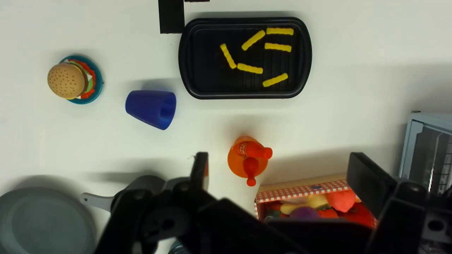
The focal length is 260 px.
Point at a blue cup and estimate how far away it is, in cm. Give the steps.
Location: (149, 103)
Endpoints: (125, 105), (174, 111)
Size in pixels = √((174 − 125)² + (111 − 105)²) = 49 px
Real size ≈ 9.6 cm
Distance = focal length × real size ÷ size in pixels = 260 × 9.6 ÷ 49 = 50.9 cm
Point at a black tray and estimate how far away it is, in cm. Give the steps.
Location: (214, 81)
Endpoints: (178, 59), (311, 57)
Size in pixels = √((311 − 178)² + (59 − 57)²) = 133 px
Real size ≈ 25.7 cm
Distance = focal length × real size ÷ size in pixels = 260 × 25.7 ÷ 133 = 50.2 cm
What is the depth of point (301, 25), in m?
0.494
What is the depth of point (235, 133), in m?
0.564
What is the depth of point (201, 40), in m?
0.512
